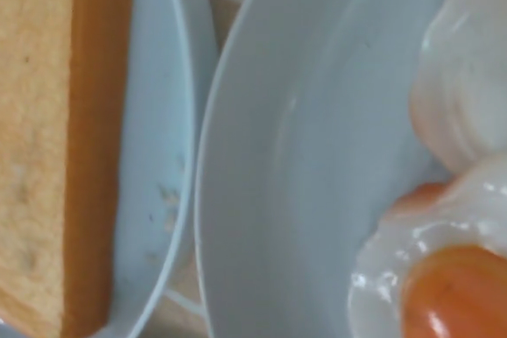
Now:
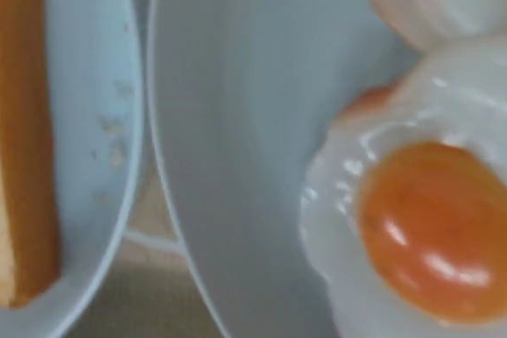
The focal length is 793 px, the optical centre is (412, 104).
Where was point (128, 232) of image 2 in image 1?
[168, 291]
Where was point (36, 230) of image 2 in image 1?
[90, 281]
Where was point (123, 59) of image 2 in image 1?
[186, 136]
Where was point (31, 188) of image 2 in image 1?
[90, 242]
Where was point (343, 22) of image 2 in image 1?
[388, 133]
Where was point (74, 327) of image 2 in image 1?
out of view
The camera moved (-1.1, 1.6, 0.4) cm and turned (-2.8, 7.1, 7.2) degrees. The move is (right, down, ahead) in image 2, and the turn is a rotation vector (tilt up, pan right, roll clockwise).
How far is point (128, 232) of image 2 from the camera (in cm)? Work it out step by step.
Same point in image 1: (168, 291)
Lens distortion: small
With the camera's turn undone = (168, 291) rotated by (2.8, -7.1, -7.2) degrees = (84, 294)
Shift in y = 294 − 232 = 62 px
Pixels from centre = 294 − 104 = 190 px
Depth = (focal length × move down − pixels from centre × move ahead) ÷ shift = (793 × 1.6 − 190 × 0.4) ÷ 62 = (1268.8 − 76) ÷ 62 = 1192.8 ÷ 62 = 19.2 cm
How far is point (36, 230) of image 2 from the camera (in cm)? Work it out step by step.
Same point in image 1: (90, 281)
Lens distortion: small
With the camera's turn undone = (90, 281) rotated by (2.8, -7.1, -7.2) degrees = (-2, 297)
Shift in y = 297 − 230 = 67 px
Pixels from centre = 297 − 104 = 193 px
Depth = (focal length × move down − pixels from centre × move ahead) ÷ shift = (793 × 1.6 − 193 × 0.4) ÷ 67 = (1268.8 − 77.2) ÷ 67 = 1191.6 ÷ 67 = 17.8 cm
